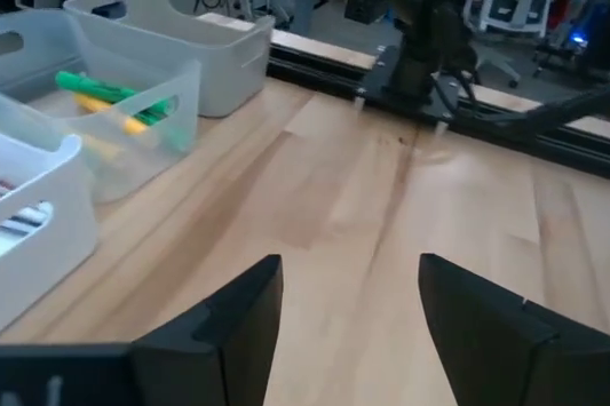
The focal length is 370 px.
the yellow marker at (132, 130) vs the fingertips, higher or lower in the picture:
higher
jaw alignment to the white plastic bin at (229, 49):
left 0.101 m / up 0.079 m
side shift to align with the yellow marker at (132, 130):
left 0.155 m
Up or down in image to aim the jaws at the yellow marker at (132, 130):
up
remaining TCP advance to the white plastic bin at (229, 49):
0.302 m
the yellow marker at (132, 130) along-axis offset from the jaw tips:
0.189 m
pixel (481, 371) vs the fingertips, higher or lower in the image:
lower
